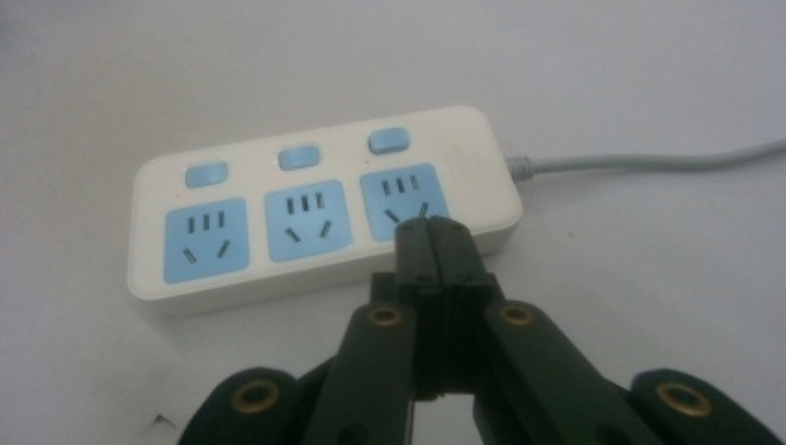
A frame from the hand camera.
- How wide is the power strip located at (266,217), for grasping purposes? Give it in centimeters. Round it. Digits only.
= 7
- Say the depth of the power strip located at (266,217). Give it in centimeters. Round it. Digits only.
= 17
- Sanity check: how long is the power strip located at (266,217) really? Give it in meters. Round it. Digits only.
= 0.16
